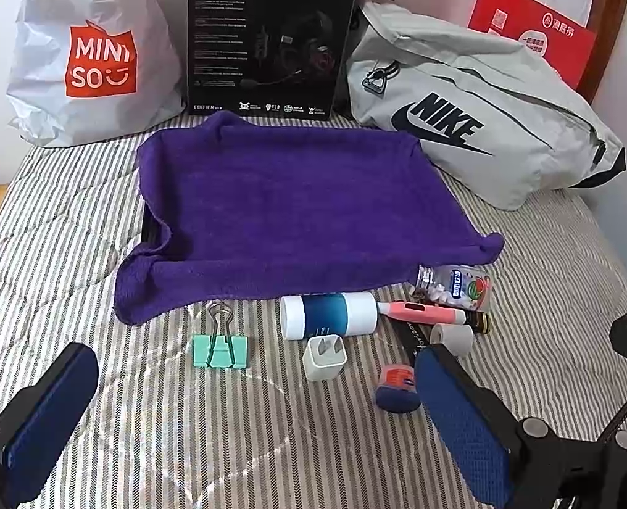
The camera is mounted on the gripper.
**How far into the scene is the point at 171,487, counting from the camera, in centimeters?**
21.1

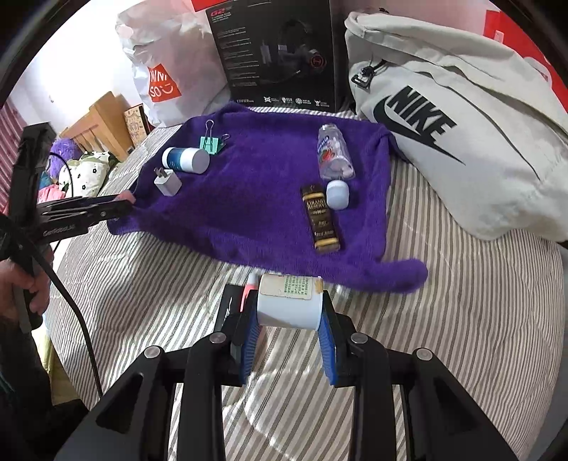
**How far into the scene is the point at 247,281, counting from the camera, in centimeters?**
20.1

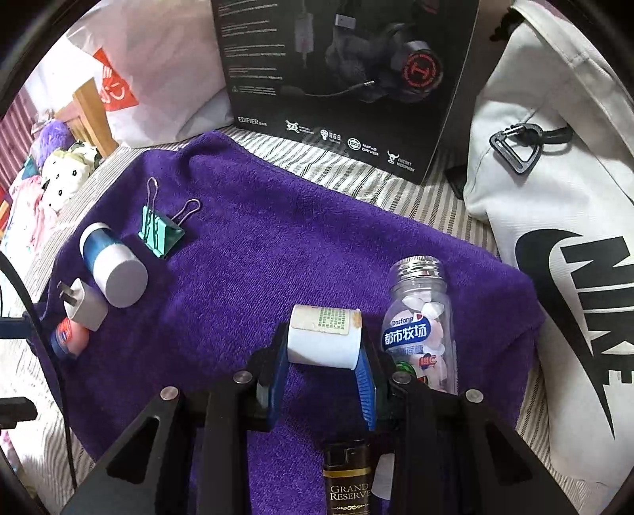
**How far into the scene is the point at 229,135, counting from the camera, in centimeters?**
22.7

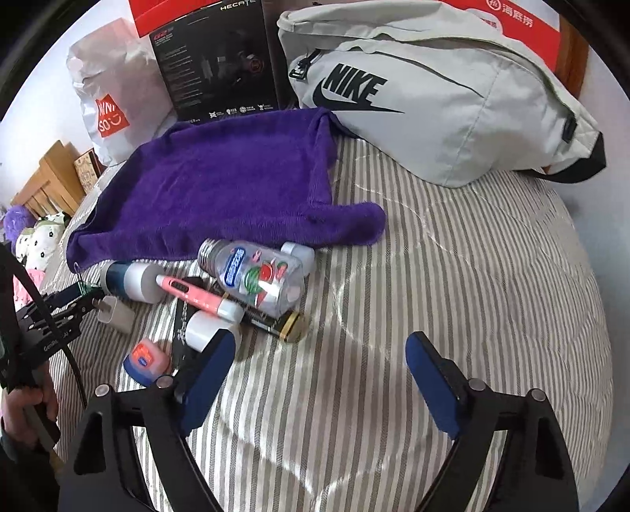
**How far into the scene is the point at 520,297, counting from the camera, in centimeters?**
16.1

